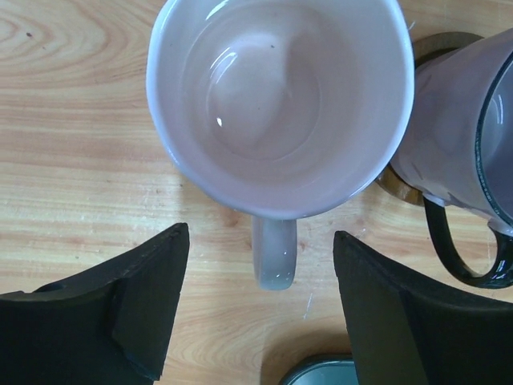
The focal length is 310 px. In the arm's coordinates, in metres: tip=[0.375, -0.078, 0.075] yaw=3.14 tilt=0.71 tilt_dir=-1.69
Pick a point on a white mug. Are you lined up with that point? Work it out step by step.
White mug: pixel (280, 99)
Going straight down, the gripper lands at: (259, 234)
Offset right in the image ≈ 0.015 m
Offset up in the image ≈ 0.068 m
Image right, in the arm's axes = (cos(yaw), sin(yaw)) = (cos(3.14), sin(3.14)) = (-1.000, 0.002)
Image up, in the arm's axes = (-sin(yaw), cos(yaw)) = (-0.002, -1.000)
Move = offset right × image right + offset up × image up = 0.015 × (-1.000, 0.002) + 0.068 × (-0.002, -1.000) = (-0.015, -0.068) m
Goal = tip + move = (0.375, -0.078) + (-0.015, -0.068) = (0.360, -0.146) m
Distance to move = √((-0.015)² + (-0.068)²) = 0.070 m
Lined up (within 0.02 m)? 0.070 ≥ 0.02, so no
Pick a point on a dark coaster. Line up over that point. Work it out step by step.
Dark coaster: pixel (428, 48)
Going straight down, the gripper lands at: (259, 234)
Offset right in the image ≈ 0.104 m
Offset up in the image ≈ 0.101 m
Image right, in the arm's axes = (cos(yaw), sin(yaw)) = (cos(3.14), sin(3.14)) = (-1.000, 0.002)
Image up, in the arm's axes = (-sin(yaw), cos(yaw)) = (-0.002, -1.000)
Move = offset right × image right + offset up × image up = 0.104 × (-1.000, 0.002) + 0.101 × (-0.002, -1.000) = (-0.104, -0.101) m
Goal = tip + move = (0.375, -0.078) + (-0.104, -0.101) = (0.271, -0.179) m
Distance to move = √((-0.104)² + (-0.101)²) = 0.145 m
Already lined up (within 0.02 m)? 0.145 ≥ 0.02, so no
